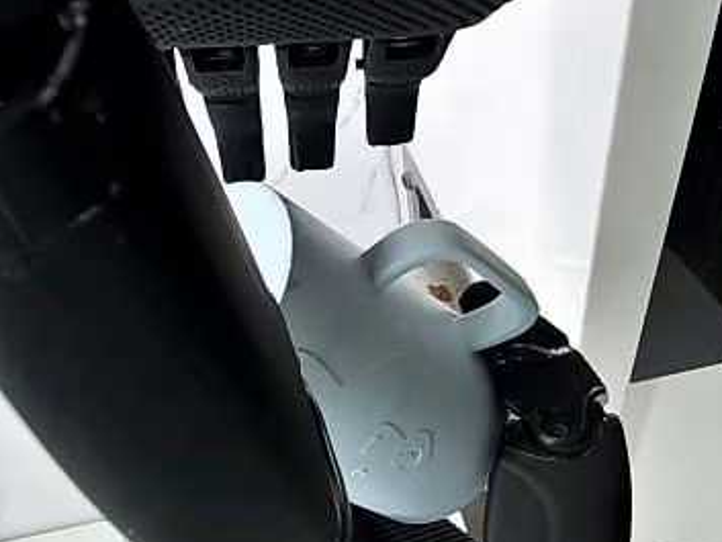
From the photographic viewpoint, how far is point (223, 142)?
0.516 feet

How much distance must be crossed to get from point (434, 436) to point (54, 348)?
5.29 inches

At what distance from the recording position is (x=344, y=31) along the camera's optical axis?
0.087 metres

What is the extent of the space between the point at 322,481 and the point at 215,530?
1.7cm

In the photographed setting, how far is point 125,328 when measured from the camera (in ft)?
0.198

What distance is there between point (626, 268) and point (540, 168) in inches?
3.05

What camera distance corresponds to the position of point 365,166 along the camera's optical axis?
3.172ft

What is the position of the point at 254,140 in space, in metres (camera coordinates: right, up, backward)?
(-0.028, 0.035, -0.159)

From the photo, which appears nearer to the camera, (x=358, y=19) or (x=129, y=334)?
(x=129, y=334)

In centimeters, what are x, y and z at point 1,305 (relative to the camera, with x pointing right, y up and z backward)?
(-3.5, -0.3, -5.6)

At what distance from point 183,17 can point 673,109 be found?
0.981 feet

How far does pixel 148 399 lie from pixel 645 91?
0.305 meters

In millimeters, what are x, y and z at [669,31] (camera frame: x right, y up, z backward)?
(132, 105, -293)

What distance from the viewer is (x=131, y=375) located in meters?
0.063

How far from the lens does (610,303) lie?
0.411 m

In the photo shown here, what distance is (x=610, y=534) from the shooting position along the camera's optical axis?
20.6 centimetres

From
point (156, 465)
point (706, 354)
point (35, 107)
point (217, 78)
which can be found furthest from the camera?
point (706, 354)

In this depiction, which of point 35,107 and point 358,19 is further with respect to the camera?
point 358,19

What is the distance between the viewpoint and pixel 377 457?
0.165m

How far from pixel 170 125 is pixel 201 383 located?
2.8 cm

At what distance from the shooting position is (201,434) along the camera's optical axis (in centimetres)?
7.0

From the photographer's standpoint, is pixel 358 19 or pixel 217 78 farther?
pixel 217 78

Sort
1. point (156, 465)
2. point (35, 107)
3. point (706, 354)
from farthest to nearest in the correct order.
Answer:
point (706, 354) → point (156, 465) → point (35, 107)
